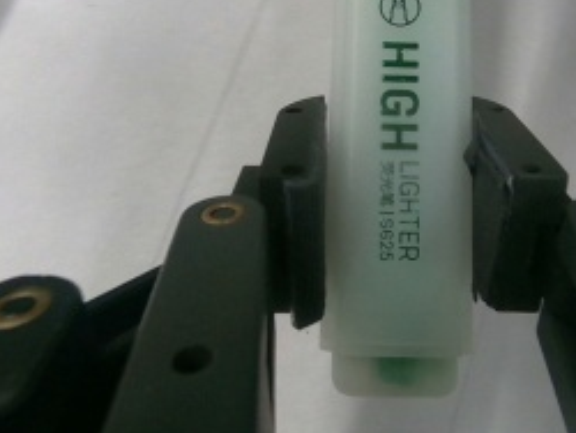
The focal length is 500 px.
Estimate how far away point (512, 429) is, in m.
0.122
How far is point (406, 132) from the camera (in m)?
0.078
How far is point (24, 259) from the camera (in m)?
0.152
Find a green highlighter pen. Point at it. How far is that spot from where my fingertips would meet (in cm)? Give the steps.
Where the fingertips would meet: at (377, 165), depth ~ 10.8 cm
Green highlighter pen: at (397, 316), depth ~ 7.3 cm
Forward = object depth - fingertip depth = 7.3 - 10.8 = -3.5 cm
Right of the fingertips ~ 0.1 cm
Down from the fingertips ~ 2.4 cm
Total distance = sqrt(forward**2 + right**2 + down**2) = sqrt((-3.5)**2 + 0.1**2 + 2.4**2) = 4.2 cm
